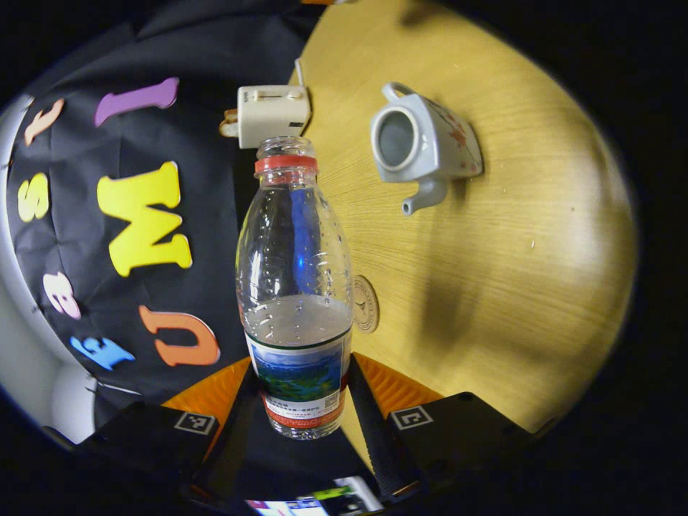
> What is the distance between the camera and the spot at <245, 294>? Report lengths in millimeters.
89 mm
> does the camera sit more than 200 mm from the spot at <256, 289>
no
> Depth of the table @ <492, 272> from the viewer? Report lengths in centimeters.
12.2 cm
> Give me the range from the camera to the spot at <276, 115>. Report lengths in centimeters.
34.0 cm
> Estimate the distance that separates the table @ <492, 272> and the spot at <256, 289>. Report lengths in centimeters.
13.4 cm
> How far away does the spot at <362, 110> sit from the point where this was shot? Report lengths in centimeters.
22.4 cm
